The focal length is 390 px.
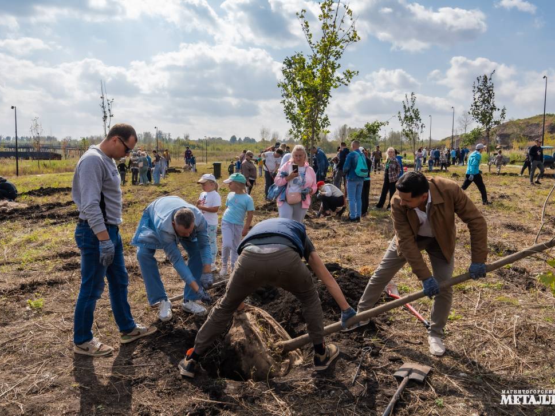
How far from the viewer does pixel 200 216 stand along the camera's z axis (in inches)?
167

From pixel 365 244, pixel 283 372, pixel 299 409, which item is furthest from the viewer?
pixel 365 244

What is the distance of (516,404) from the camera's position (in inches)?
122

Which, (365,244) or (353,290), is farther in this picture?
(365,244)

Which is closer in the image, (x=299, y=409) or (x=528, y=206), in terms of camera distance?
(x=299, y=409)

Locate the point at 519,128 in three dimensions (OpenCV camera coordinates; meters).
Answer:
(41.04, -13.48, 66.36)

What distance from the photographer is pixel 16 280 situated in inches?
240

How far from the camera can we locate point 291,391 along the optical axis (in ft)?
11.0

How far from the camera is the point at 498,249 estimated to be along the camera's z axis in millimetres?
6986

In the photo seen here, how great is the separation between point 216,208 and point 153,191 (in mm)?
11986

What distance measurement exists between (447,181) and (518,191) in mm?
12659

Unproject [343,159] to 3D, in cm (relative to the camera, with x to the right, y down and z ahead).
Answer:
(190, -140, 1132)

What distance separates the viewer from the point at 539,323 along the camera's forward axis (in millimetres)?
4184

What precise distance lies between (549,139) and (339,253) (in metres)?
58.6

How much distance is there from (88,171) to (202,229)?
1.30 m

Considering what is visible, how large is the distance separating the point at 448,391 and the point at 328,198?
6297 mm

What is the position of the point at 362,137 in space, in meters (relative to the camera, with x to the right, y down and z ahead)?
(3.81, -3.17, 17.54)

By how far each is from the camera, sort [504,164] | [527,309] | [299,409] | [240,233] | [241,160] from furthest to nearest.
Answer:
[504,164], [241,160], [240,233], [527,309], [299,409]

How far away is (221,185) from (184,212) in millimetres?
16172

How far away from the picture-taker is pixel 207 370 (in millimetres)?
3964

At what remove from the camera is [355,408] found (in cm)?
310

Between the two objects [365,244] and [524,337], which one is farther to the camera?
[365,244]

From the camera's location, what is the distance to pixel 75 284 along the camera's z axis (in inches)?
234
